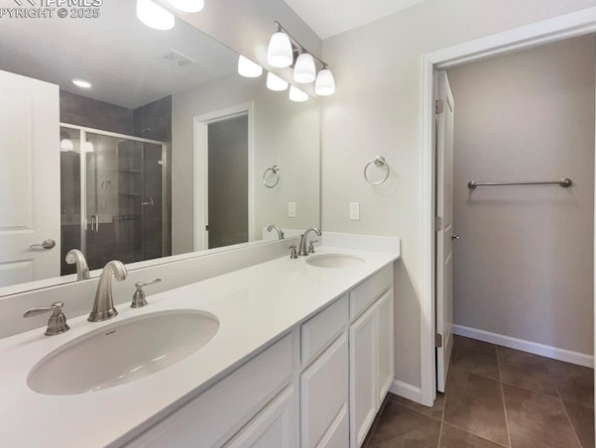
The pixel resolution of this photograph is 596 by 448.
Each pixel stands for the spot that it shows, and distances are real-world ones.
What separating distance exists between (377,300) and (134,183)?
4.04ft

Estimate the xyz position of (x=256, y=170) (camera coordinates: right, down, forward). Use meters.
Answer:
(-0.25, -0.31, 1.62)

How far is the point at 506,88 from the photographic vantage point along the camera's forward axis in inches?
86.0

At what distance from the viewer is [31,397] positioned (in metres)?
0.48

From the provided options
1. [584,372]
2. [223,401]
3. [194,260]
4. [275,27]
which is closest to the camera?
[223,401]

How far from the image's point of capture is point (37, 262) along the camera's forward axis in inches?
30.8

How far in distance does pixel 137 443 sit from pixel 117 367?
0.41 metres

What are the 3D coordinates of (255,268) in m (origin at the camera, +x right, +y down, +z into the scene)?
(-0.22, 0.23, 1.45)

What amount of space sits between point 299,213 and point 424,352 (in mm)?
1135

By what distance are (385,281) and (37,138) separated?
156 cm

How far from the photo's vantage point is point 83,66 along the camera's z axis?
85 cm

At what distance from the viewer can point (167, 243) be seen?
1.10 m

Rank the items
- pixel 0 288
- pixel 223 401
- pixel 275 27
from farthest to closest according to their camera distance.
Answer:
pixel 275 27 → pixel 0 288 → pixel 223 401

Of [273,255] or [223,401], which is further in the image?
[273,255]

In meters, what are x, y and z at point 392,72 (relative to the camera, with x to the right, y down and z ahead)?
(0.58, -0.93, 1.69)

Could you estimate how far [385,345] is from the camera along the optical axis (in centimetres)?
155

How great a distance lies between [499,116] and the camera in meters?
2.22

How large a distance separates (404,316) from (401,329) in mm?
87

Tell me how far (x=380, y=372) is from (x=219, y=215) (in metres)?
1.17

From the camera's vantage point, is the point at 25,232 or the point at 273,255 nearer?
the point at 25,232

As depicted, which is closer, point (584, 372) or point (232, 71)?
point (232, 71)

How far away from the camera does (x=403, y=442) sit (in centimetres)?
138

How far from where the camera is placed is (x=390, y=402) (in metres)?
1.67
